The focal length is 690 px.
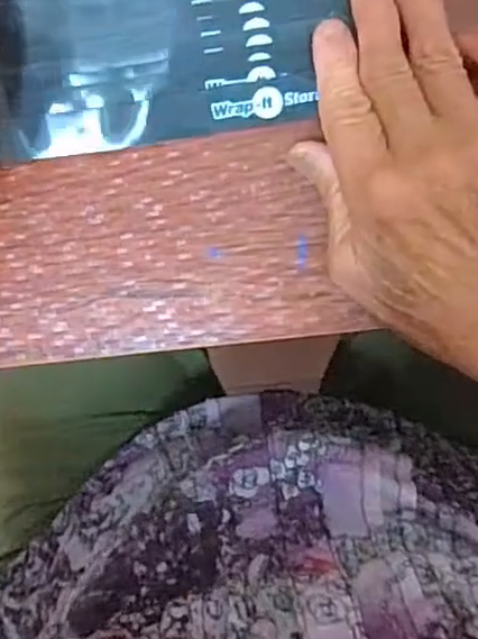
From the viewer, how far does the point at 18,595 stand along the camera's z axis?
0.370 metres

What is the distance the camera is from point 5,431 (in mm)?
415

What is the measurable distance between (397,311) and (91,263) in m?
0.139

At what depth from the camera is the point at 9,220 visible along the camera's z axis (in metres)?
0.310

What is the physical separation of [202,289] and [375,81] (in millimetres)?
122

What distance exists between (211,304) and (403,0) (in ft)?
0.516

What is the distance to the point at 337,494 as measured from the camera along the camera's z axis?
1.063 feet

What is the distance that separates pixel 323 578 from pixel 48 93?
23.1cm

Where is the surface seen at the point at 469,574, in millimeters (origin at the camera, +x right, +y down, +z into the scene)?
(86, 95, 287)

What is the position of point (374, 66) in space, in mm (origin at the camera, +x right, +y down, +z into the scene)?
(53, -101, 271)

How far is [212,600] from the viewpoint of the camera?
26.8 cm

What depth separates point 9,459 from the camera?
41.4cm

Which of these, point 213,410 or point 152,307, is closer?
point 152,307

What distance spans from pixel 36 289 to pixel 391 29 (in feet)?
0.625

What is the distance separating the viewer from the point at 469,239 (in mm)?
252

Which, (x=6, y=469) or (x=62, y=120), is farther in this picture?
(x=6, y=469)

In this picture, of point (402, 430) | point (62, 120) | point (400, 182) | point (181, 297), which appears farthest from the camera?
point (402, 430)

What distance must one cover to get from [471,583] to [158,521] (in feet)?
0.425

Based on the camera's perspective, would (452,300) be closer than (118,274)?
Yes

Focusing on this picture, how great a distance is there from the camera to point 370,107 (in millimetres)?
265

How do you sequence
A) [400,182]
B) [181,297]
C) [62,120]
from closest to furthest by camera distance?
[400,182] → [62,120] → [181,297]

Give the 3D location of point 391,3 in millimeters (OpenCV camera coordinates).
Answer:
(63, -131, 281)

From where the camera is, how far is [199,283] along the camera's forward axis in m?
0.328
